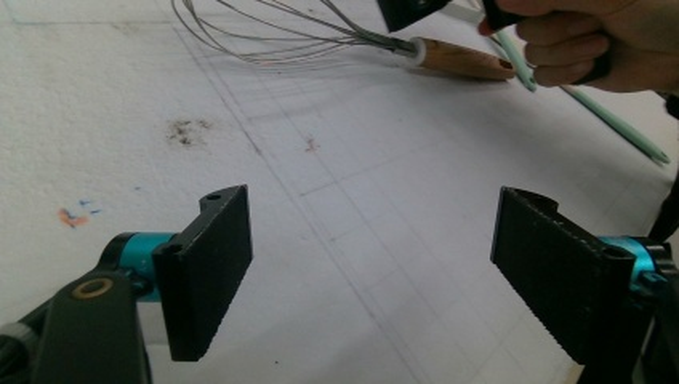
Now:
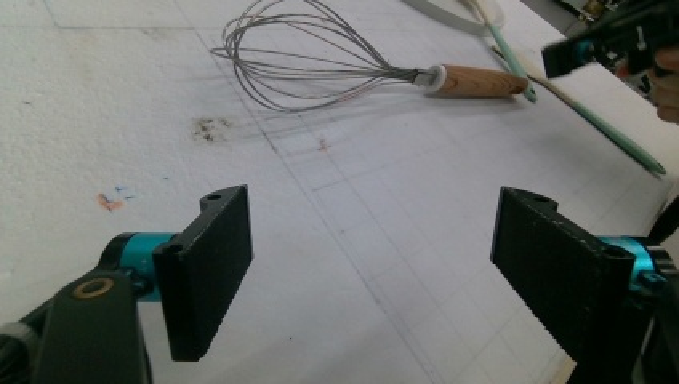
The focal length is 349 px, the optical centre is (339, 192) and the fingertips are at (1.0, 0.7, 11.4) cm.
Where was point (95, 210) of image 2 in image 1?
[55, 227]
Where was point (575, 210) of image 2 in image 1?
[576, 210]
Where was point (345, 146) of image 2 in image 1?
[334, 145]
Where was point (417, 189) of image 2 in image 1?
[412, 189]
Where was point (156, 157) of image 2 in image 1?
[126, 165]
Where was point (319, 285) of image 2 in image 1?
[308, 300]
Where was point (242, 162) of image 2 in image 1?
[223, 167]
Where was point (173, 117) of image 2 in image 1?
[146, 120]
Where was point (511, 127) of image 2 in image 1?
[509, 117]
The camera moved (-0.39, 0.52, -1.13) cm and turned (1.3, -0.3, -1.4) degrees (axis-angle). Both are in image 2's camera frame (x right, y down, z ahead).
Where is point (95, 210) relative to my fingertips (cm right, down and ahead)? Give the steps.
Match in image 1: (55, 227)
Lens distortion: small
Without the rotation = (55, 227) rotated by (-1.3, 0.3, 1.4) degrees = (57, 228)
Disparity in x = 57 − 95 = -38 px
Pixels from centre = 57 − 339 = -282 px
Depth = (focal length × move right − pixels from centre × move ahead) ÷ disparity = (349 × (-0.39) − (-282) × (-1.13)) ÷ (-38) = (-136.11 − 318.66) ÷ (-38) = -454.77 ÷ (-38) = 12.0 cm
Right of the camera = (x − centre x) × depth ÷ focal length = (95 − 339) × 12.0 ÷ 349 = -8.4 cm
Down from the camera = (y − centre y) × depth ÷ focal length = (210 − 192) × 12.0 ÷ 349 = 0.6 cm
From the fingertips = (right, down, depth) − fingertips = (-8.4, 0.6, 12.0) − (1.0, 0.7, 11.4) = (-9.4, -0.1, 0.6) cm
Between the fingers? no
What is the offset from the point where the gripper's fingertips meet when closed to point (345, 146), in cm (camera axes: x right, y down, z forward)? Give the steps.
Match in image 1: (334, 145)
Lens distortion: small
Without the rotation = (334, 145) rotated by (-1.3, 0.3, 1.4) degrees = (337, 153)
Disparity in x = 337 − 345 = -8 px, too small to triangulate
Estimated depth ≈ 19.0 cm
Right of the camera = (x − centre x) × depth ÷ focal length = (345 − 339) × 19.0 ÷ 349 = 0.3 cm
Down from the camera = (y − centre y) × depth ÷ focal length = (146 − 192) × 19.0 ÷ 349 = -2.5 cm
From the fingertips = (right, down, depth) − fingertips = (0.3, -2.5, 19.0) − (1.0, 0.7, 11.4) = (-0.7, -3.2, 7.6) cm
Between the fingers? no
